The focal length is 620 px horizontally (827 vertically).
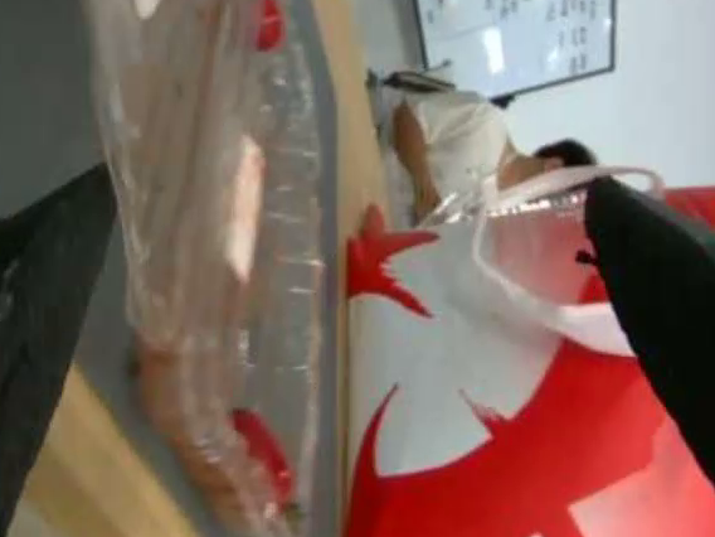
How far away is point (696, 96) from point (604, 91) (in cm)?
45.8

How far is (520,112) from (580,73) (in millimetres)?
342

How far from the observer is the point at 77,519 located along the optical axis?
173 mm

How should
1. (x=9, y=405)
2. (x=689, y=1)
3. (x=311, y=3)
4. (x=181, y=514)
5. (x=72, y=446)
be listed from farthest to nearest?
(x=689, y=1) > (x=311, y=3) > (x=181, y=514) > (x=72, y=446) > (x=9, y=405)

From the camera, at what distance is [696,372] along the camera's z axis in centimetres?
10.2

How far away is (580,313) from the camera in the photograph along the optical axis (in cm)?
34.5

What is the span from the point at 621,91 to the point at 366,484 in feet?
10.988

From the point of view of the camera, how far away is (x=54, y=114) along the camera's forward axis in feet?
0.515

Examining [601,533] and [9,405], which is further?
[601,533]

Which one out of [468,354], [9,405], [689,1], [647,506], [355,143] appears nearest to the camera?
[9,405]

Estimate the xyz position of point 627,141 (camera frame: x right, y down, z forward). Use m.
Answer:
(1.512, -0.543, 3.524)

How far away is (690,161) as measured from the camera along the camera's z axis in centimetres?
355.6

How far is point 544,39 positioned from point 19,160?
335.5 centimetres

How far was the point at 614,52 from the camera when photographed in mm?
3205

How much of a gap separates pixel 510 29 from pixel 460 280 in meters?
2.983

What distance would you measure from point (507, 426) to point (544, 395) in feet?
0.080

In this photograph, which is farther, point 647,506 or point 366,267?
point 366,267

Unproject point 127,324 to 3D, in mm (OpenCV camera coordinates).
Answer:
(-72, 13, 187)

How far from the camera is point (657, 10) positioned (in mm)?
3019

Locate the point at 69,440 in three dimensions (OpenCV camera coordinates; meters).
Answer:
(-0.077, 0.034, 0.159)

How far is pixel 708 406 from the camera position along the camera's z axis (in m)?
0.100

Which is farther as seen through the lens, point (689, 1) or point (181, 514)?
point (689, 1)

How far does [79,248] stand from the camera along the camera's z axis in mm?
108
